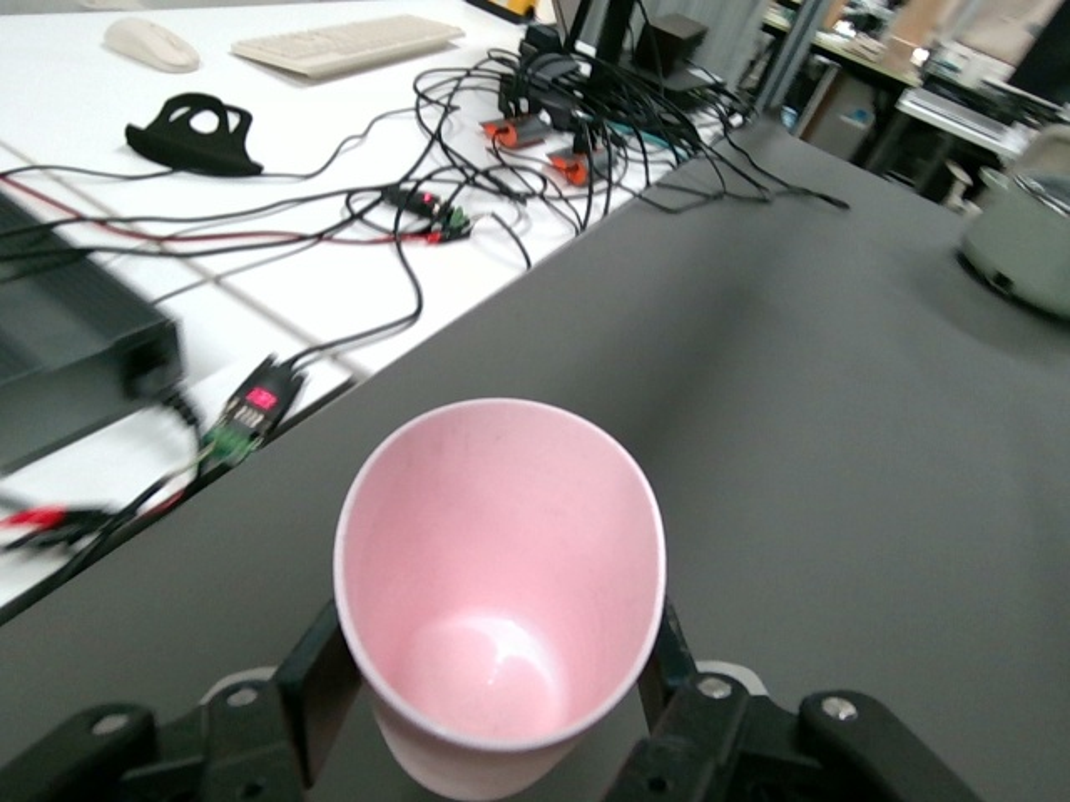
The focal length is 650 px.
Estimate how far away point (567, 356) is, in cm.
57.2
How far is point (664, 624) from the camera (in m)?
0.14
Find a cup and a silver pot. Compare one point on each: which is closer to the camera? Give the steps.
Cup: pixel (499, 543), depth ~ 18.2 cm
Silver pot: pixel (1015, 243), depth ~ 96.3 cm
Compare the depths: 18.2 < 96.3
Closer to the camera: cup
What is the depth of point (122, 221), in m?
0.55
